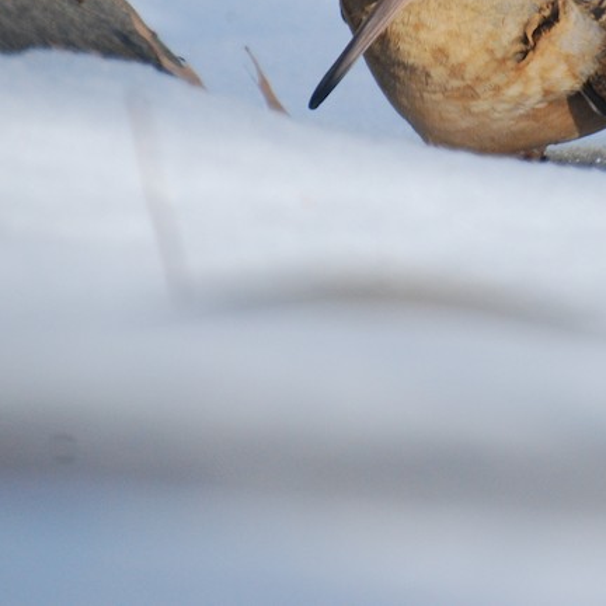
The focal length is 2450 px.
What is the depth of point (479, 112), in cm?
76.0
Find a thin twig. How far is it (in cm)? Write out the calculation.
Pixel: (157, 199)
Endpoints: (132, 91), (183, 303)
Size in the image = √((183 − 132)² + (303 − 91)²) = 218 px
Actual size ≈ 5.0 cm
Depth = focal length × actual size ÷ size in the image = 2450 × 5.0 ÷ 218 = 56.2 cm
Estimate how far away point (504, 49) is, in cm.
75.2
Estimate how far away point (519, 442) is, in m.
0.492
